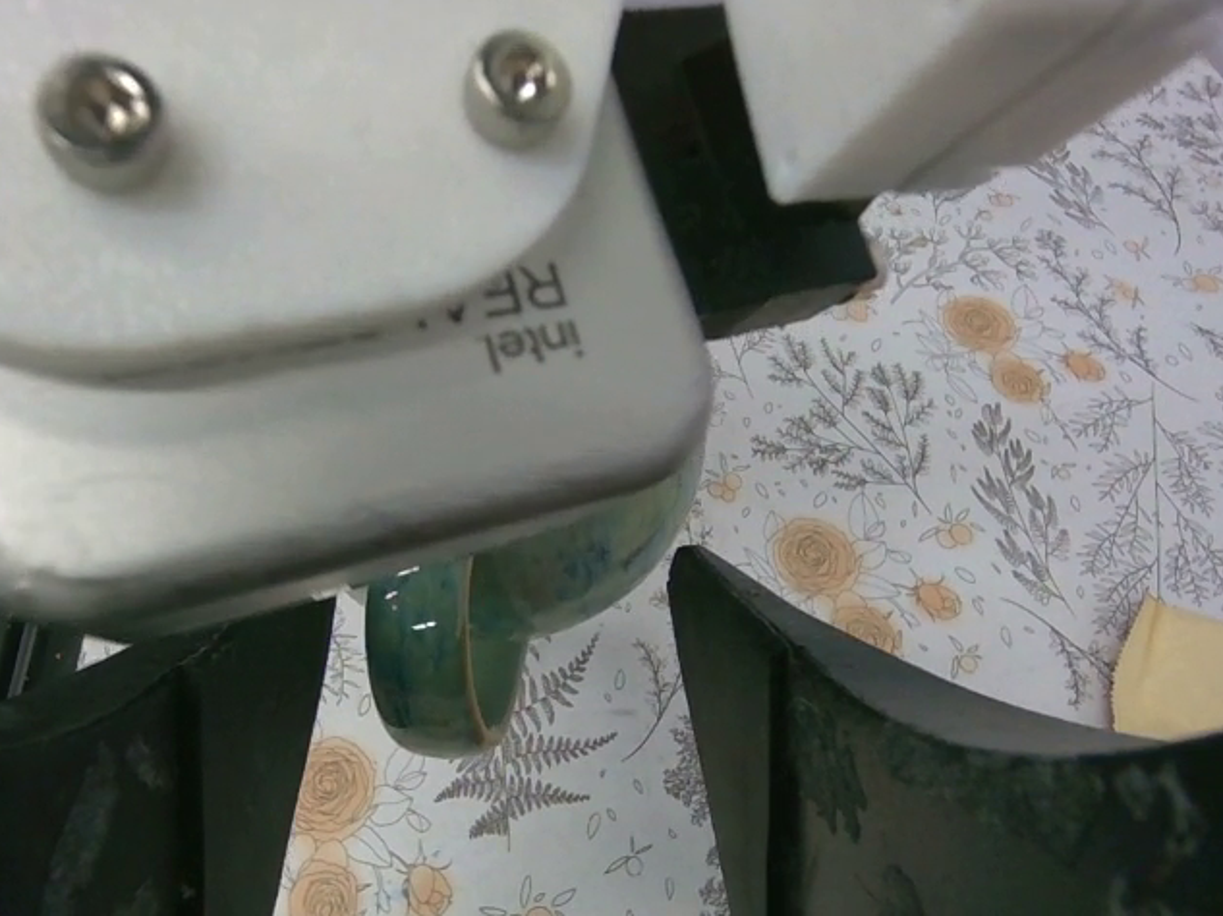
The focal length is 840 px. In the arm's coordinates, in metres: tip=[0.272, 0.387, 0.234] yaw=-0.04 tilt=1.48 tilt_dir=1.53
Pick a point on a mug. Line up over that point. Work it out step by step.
Mug: at (458, 611)
Where the gripper would land: (500, 611)
Error right in the image ~ -0.008 m
Error up in the image ~ -0.008 m
Image right, in the arm's axes = (cos(yaw), sin(yaw)) = (cos(-0.04), sin(-0.04)) = (0.999, -0.040)
Image up, in the arm's axes = (-sin(yaw), cos(yaw)) = (0.040, 0.999)
Move = error right * image right + error up * image up = -0.008 * (0.999, -0.040) + (-0.008) * (0.040, 0.999) = (-0.008, -0.008) m
Goal = tip + move = (0.272, 0.387) + (-0.008, -0.008) = (0.264, 0.379) m
Distance to move = sqrt((-0.008)**2 + (-0.008)**2) = 0.011 m
Lined up already (within 0.02 m)? 0.011 < 0.02, so yes
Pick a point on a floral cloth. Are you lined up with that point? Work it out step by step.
Floral cloth: at (1011, 447)
Where the gripper would land: (500, 611)
Error right in the image ~ 0.253 m
Error up in the image ~ 0.169 m
Image right, in the arm's axes = (cos(yaw), sin(yaw)) = (cos(-0.04), sin(-0.04)) = (0.999, -0.040)
Image up, in the arm's axes = (-sin(yaw), cos(yaw)) = (0.040, 0.999)
Move = error right * image right + error up * image up = 0.253 * (0.999, -0.040) + 0.169 * (0.040, 0.999) = (0.260, 0.159) m
Goal = tip + move = (0.272, 0.387) + (0.260, 0.159) = (0.532, 0.546) m
Distance to move = sqrt(0.260**2 + 0.159**2) = 0.305 m
Lined up (within 0.02 m)? 0.305 >= 0.02, so no
